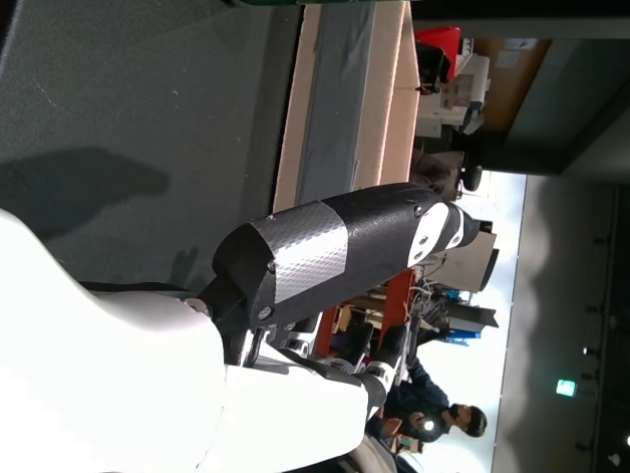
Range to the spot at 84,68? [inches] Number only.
6.3
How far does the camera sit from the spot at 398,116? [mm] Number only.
507
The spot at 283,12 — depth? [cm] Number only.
32.7
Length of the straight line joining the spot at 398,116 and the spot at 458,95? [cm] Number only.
386.1
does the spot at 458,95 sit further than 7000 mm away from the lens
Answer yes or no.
No.
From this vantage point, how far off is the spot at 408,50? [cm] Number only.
40.9
